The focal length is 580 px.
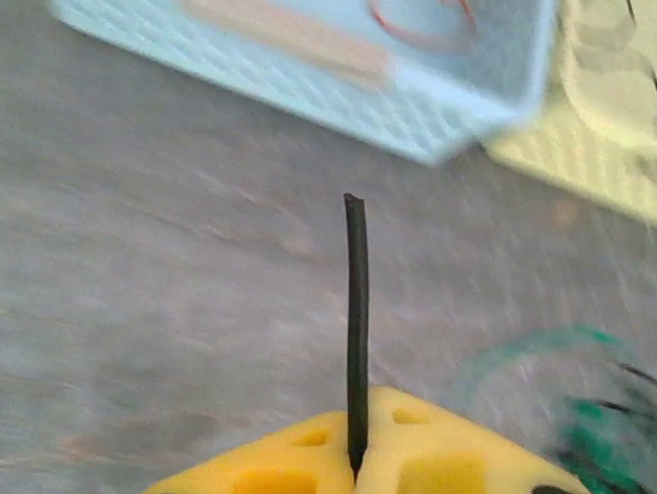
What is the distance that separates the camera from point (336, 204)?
0.933ft

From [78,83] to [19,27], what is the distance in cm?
3.6

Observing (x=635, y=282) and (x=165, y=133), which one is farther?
(x=635, y=282)

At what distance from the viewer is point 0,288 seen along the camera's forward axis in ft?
0.772

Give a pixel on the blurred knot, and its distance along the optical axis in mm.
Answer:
[600,435], 302 mm

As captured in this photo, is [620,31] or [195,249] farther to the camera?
[620,31]

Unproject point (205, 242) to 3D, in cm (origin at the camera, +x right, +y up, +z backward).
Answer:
(-5.5, 0.2, -26.2)

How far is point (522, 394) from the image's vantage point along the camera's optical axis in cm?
29.3

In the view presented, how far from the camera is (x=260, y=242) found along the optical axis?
27.0 centimetres

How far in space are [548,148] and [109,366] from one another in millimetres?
227

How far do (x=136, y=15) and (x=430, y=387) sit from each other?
21.0 cm

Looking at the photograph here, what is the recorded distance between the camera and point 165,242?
257mm

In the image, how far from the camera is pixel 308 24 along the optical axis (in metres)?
0.203

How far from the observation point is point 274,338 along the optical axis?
263 mm

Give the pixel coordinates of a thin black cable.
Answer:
(355, 282)

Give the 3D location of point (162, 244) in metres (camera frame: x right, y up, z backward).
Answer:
(-0.072, 0.002, -0.257)

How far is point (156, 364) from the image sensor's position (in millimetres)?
247

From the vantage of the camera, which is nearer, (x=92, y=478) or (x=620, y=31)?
(x=92, y=478)

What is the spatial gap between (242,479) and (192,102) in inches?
9.03
